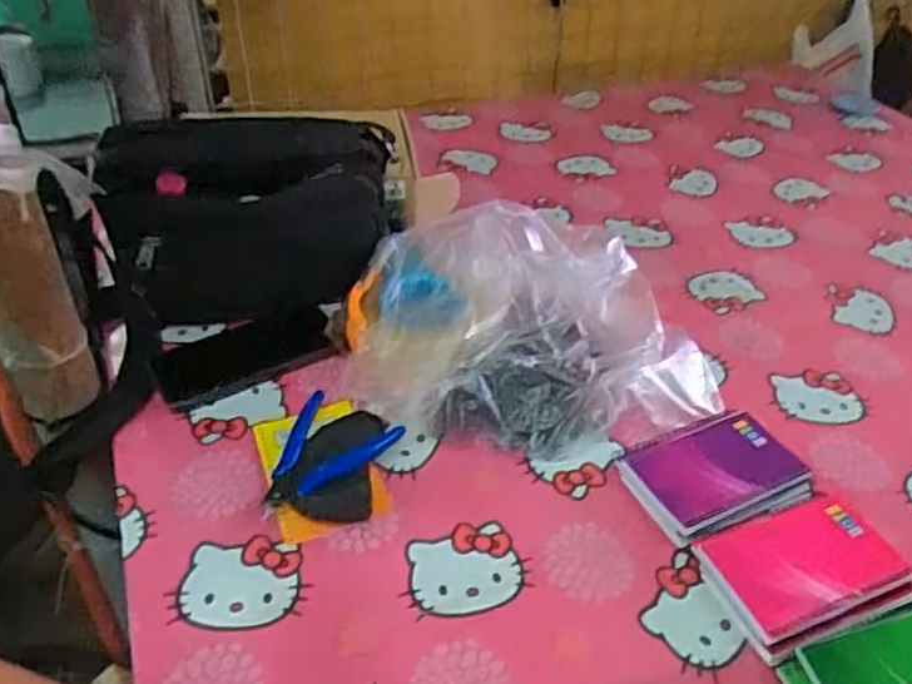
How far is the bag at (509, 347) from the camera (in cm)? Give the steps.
Edge pixels: (347, 315), (722, 399)
Physical size ~ 35.5 cm
Size in pixels = sqrt((722 - 347)**2 + (399 - 315)**2) = 384 px
Focal length ~ 780 px
Distance = focal length * physical size / size in pixels = 780 * 35.5 / 384 = 72.1 cm
